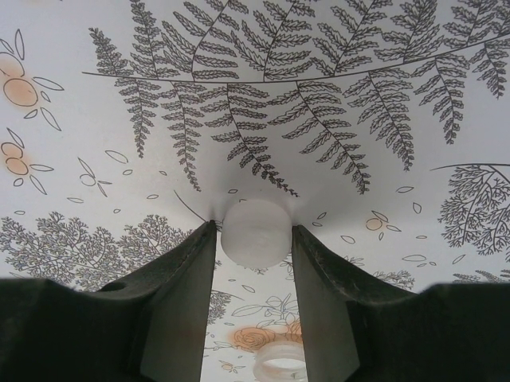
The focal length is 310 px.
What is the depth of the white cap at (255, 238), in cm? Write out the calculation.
Physical span ≈ 3.2 cm
Opposite edges: (255, 268), (257, 199)
Span in pixels = sqrt((257 - 255)^2 + (268 - 199)^2) = 69 px
Distance = focal length * physical span / span in pixels = 310 * 3.2 / 69 = 14.4 cm
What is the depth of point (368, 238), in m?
0.149
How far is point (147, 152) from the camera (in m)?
0.131
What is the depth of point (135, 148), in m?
0.130
